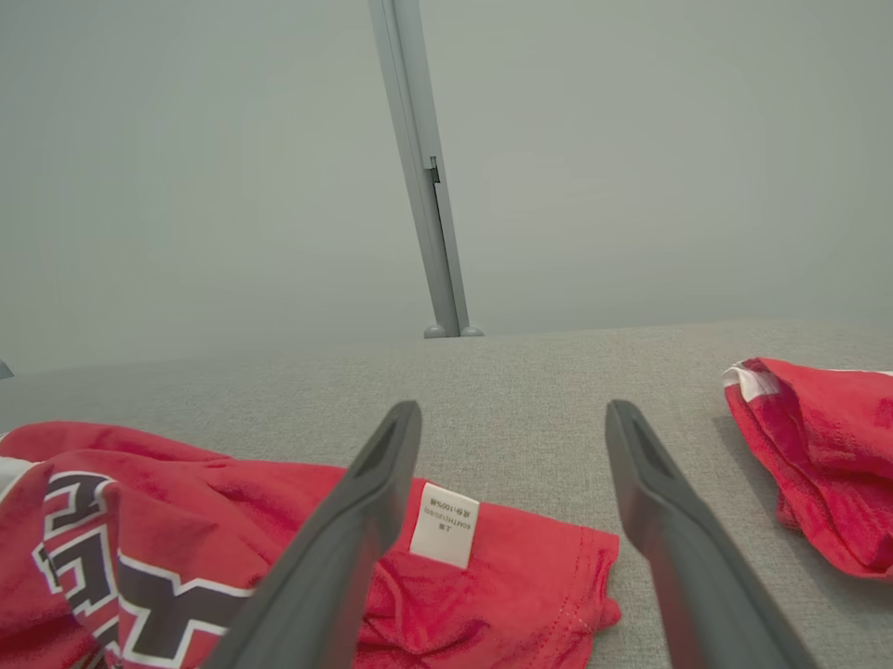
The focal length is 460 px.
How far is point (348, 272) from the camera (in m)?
0.76
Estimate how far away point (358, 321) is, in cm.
80.8
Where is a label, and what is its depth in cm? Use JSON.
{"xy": [445, 523], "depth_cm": 18.6}
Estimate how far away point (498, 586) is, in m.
0.18
